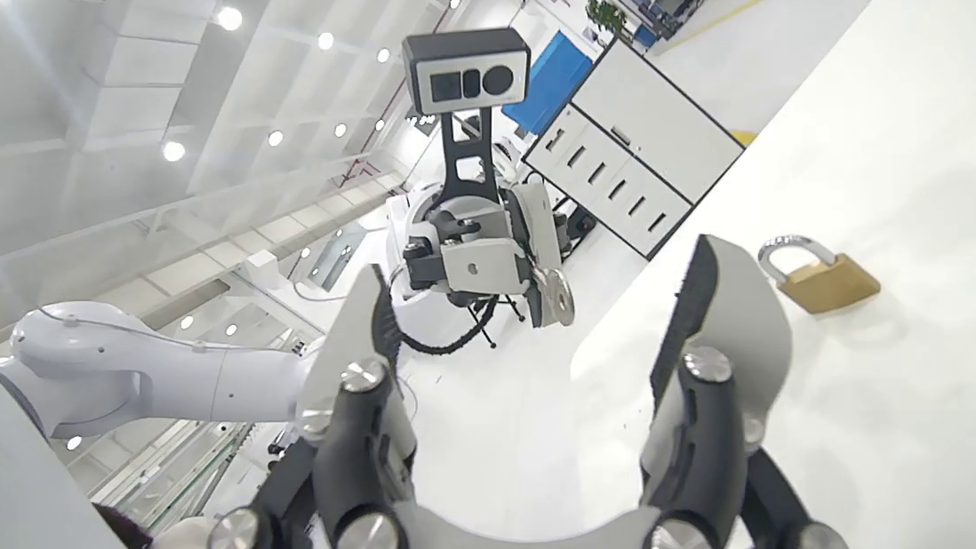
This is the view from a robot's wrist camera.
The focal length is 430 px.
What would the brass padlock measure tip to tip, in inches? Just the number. 2.5
